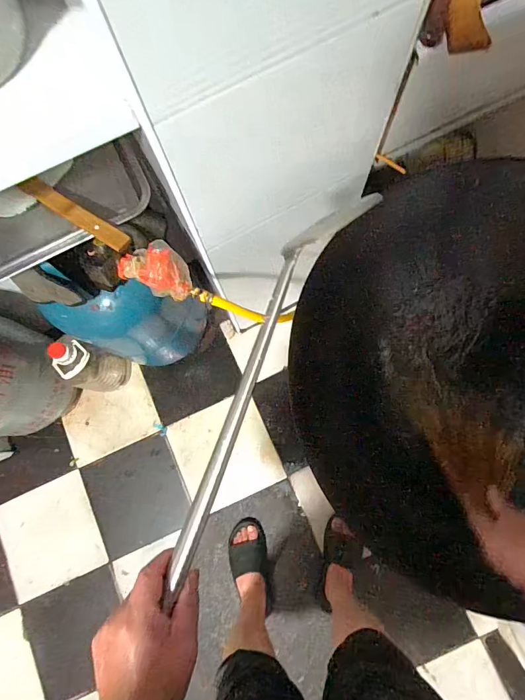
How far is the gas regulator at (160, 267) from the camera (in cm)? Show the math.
Opposite edges: (120, 258), (191, 292)
Real span ≈ 14.2 cm
Span in the image = sqrt((191 - 120)^2 + (292 - 258)^2) = 79 px
Focal length ≈ 390 px
Distance = focal length * real span / span in the image = 390 * 14.2 / 79 = 70.1 cm
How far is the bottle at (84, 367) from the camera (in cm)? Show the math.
Opposite edges: (46, 349), (127, 382)
Real span ≈ 26.6 cm
Span in the image = sqrt((127 - 46)^2 + (382 - 349)^2) = 87 px
Distance = focal length * real span / span in the image = 390 * 26.6 / 87 = 119.2 cm
